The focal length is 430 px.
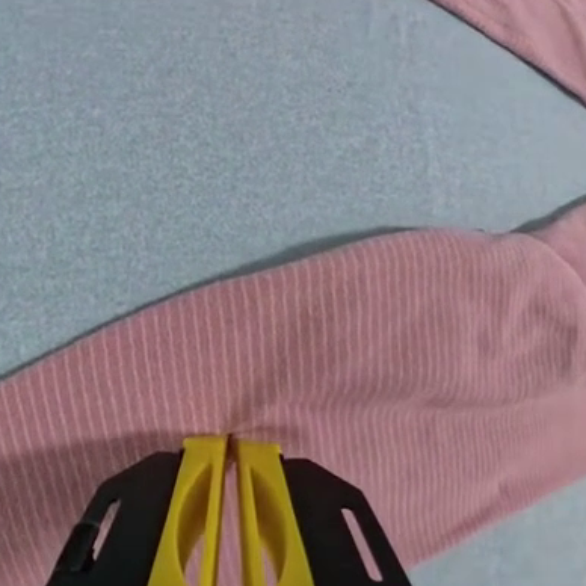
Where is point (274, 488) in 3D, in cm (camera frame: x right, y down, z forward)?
(-0.4, 4.7, 9.7)

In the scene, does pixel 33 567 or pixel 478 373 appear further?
pixel 478 373

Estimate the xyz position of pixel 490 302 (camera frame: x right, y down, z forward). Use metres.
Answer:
(0.090, 0.000, 0.192)

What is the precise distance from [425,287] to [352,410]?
0.058m

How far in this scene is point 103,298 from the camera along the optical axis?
0.445ft

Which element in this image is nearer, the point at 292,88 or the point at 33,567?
the point at 33,567

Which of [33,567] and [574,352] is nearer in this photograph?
[33,567]

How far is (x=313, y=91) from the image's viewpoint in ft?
0.602

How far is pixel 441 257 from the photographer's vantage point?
7.13 inches

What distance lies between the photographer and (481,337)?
0.190 metres

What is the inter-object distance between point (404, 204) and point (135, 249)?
0.380 ft

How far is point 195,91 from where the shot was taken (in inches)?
6.38

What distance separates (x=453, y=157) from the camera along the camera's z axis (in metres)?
0.212

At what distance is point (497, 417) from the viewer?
20.0cm

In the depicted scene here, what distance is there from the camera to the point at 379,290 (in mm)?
167

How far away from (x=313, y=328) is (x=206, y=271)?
0.141 ft

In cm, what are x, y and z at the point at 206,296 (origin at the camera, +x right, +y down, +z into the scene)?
(-2.9, 0.1, 14.4)

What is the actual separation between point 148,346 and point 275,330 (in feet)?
0.145

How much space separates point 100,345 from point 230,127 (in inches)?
3.76

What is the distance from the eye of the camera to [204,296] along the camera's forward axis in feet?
0.472

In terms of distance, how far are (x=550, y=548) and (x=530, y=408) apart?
11.3cm

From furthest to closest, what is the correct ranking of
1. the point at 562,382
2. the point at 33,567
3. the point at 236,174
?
the point at 562,382 → the point at 236,174 → the point at 33,567

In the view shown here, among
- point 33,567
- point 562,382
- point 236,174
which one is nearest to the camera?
point 33,567
